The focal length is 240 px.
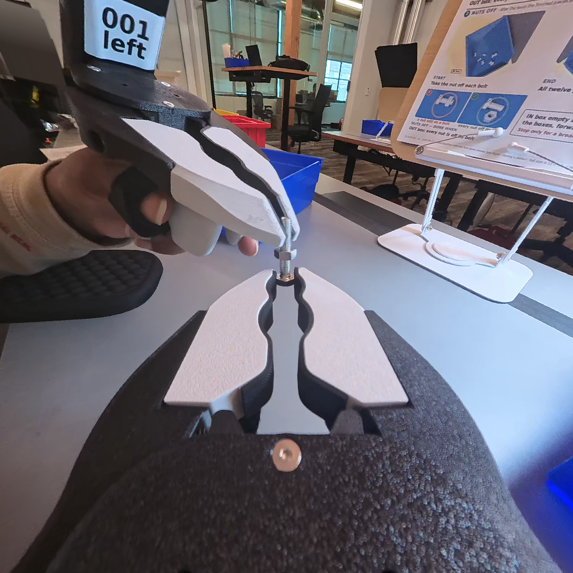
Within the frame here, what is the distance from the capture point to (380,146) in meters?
1.699

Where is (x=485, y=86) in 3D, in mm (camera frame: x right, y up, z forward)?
(264, 265, 318)

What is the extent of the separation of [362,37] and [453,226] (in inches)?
152.05

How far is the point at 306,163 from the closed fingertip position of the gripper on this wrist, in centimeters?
51.5

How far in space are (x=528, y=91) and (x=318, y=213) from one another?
0.354 m

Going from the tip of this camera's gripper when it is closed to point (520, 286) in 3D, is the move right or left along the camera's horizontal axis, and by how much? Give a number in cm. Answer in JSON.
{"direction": "right", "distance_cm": 36.3}

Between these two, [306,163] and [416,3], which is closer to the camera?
[306,163]

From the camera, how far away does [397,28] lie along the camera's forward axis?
392.8 cm

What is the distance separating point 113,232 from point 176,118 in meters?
0.093

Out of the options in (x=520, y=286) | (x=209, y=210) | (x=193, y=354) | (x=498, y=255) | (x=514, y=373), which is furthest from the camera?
(x=498, y=255)

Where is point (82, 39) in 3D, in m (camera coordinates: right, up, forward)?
(-0.108, 0.131, 0.128)

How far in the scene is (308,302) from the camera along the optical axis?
0.329 ft

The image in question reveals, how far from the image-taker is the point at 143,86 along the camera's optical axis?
0.455 feet

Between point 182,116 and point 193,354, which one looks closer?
point 193,354

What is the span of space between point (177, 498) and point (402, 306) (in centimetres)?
33.4

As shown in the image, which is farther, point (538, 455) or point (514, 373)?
point (514, 373)

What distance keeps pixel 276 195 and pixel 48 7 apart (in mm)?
6424

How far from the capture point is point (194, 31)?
4.937 metres

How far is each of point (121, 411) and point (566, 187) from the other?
0.428 metres

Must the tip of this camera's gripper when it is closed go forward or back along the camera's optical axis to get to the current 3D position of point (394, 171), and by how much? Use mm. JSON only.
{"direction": "forward", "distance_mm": 4005}

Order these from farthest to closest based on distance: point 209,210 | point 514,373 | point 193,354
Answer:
point 514,373 → point 209,210 → point 193,354

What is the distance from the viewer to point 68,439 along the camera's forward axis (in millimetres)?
183

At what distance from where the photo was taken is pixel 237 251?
0.411m

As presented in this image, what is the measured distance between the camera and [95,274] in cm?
30.5

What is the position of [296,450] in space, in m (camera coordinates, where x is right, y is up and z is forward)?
(0.002, -0.035, 0.051)

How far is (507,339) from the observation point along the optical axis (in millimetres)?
292

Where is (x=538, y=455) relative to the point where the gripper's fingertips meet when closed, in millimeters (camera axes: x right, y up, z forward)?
(205, -145, 50)
